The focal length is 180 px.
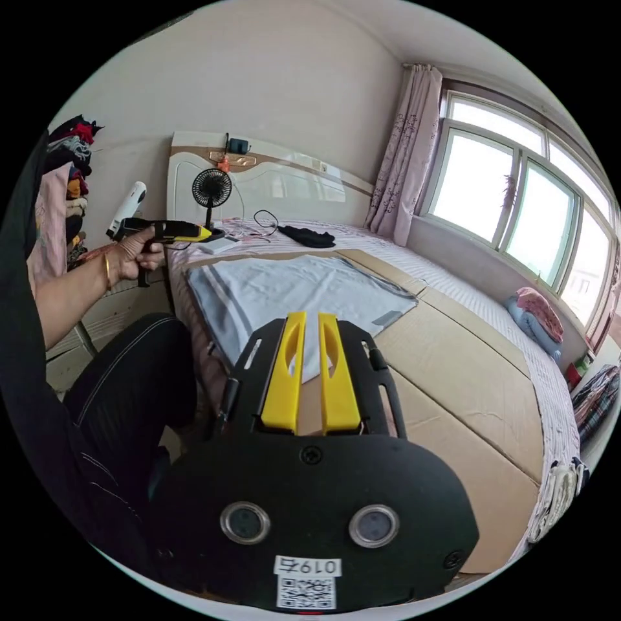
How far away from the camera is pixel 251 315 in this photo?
34.6 centimetres

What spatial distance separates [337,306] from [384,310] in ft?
0.476

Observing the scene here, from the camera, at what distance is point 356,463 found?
1.65 inches

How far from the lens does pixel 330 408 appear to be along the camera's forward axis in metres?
0.064

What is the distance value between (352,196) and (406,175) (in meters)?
0.714

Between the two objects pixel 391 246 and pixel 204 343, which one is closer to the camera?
pixel 204 343

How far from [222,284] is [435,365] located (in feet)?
1.713

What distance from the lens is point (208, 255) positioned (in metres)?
0.581

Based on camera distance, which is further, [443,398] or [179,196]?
[179,196]

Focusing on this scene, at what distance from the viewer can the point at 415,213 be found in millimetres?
1793

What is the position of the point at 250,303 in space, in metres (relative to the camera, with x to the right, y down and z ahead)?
(-0.128, -0.031, 0.374)

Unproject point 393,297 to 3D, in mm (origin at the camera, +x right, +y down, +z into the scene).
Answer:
(294, -73, 605)

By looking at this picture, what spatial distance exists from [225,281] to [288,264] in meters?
0.255

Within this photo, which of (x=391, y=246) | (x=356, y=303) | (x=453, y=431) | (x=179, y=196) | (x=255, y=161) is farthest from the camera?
(x=391, y=246)

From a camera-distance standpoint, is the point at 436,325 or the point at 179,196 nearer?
the point at 436,325

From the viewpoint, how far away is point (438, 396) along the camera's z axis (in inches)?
10.58

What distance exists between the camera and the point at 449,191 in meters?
1.569

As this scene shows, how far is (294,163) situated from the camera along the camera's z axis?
3.593 ft

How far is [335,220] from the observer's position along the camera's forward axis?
1690mm

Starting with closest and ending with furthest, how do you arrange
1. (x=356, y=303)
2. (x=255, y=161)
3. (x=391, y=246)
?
(x=356, y=303) → (x=255, y=161) → (x=391, y=246)

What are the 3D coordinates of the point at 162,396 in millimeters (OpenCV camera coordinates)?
(-280, 148, 255)

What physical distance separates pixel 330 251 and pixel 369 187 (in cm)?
155.6

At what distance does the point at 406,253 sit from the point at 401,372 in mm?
1620
